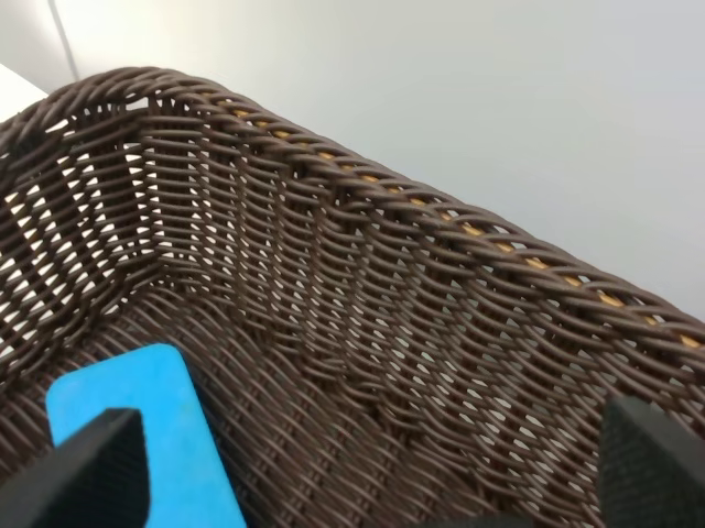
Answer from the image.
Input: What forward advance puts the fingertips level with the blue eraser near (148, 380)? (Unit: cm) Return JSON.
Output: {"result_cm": 11.5}
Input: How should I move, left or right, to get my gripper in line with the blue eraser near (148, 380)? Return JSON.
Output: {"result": "left"}
